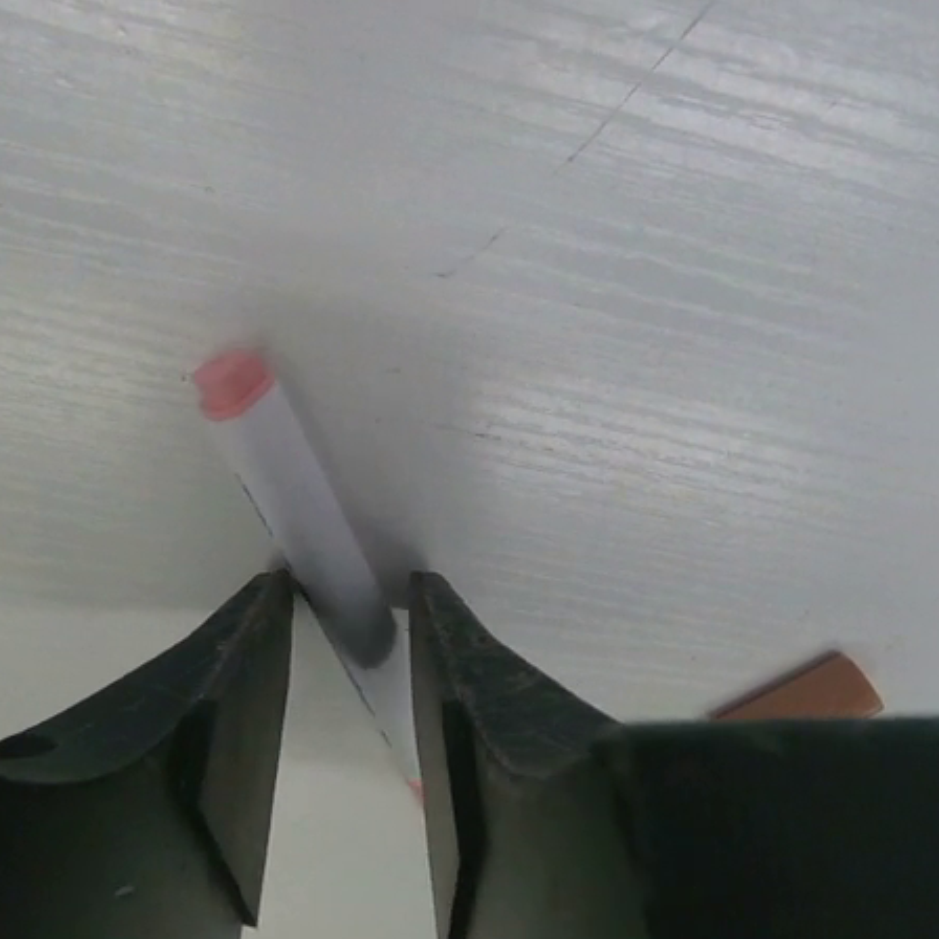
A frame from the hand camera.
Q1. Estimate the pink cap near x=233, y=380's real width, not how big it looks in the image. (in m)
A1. Approximately 0.012 metres

